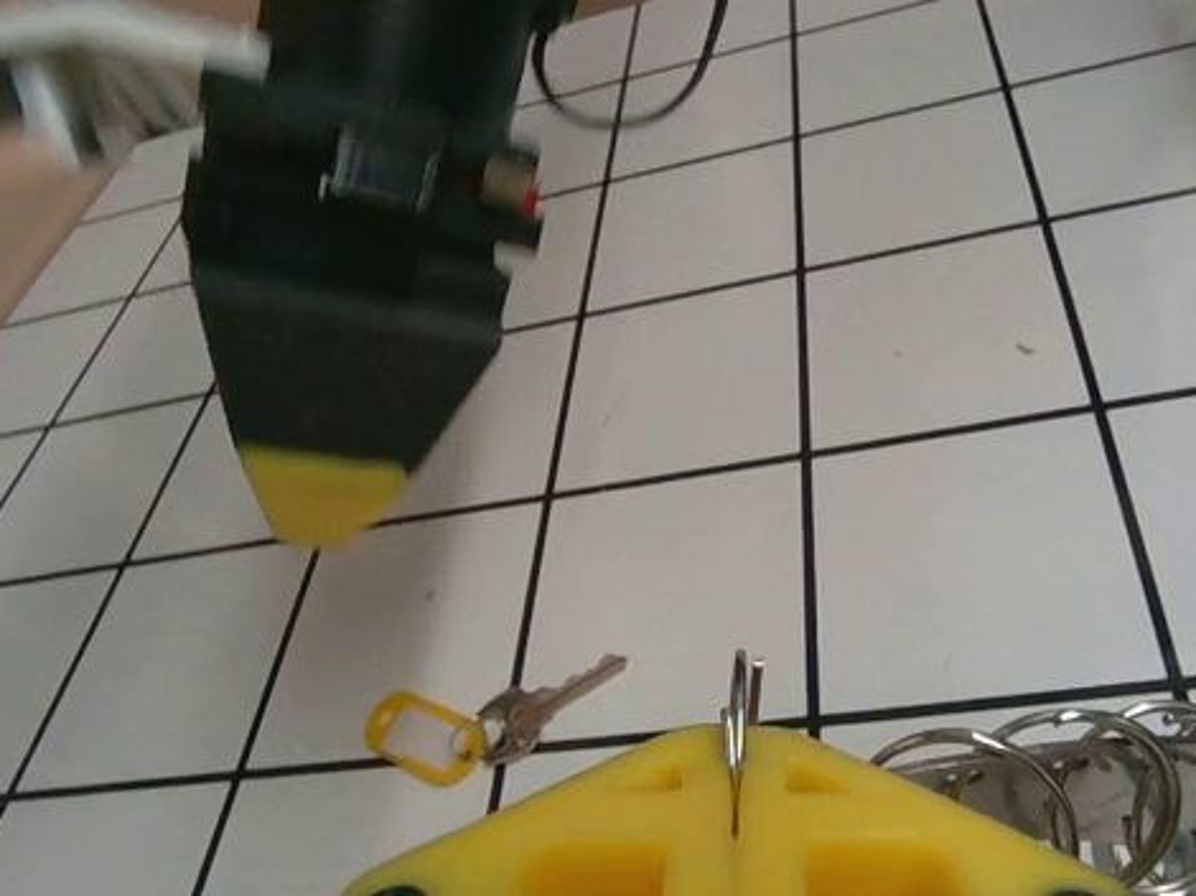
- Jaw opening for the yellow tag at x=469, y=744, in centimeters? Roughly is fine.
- 2 centimeters.
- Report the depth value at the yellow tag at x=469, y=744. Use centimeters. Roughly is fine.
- 32 centimeters.
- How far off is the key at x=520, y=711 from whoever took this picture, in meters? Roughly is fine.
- 0.32 meters.
